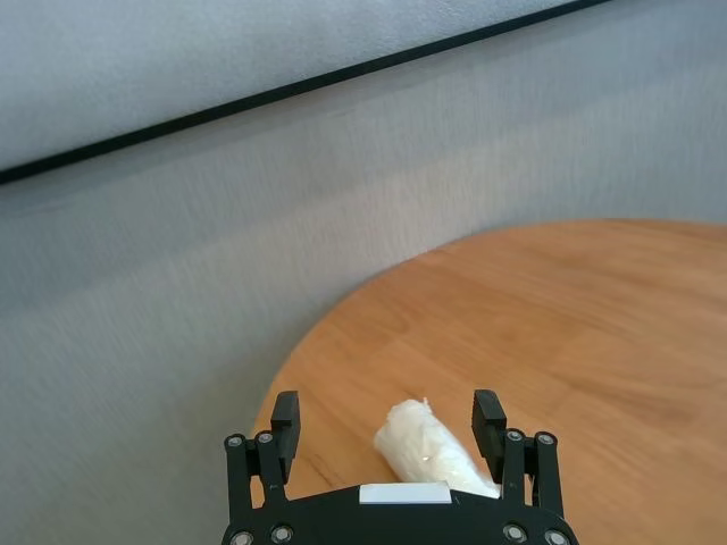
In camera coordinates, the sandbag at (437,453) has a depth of 0.282 m.
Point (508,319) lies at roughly 0.447 m from the camera.
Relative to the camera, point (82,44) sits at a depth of 0.357 m.
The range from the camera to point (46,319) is 0.452 m.
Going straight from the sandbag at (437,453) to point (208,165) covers 0.348 m.
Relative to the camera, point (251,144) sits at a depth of 0.460 m.
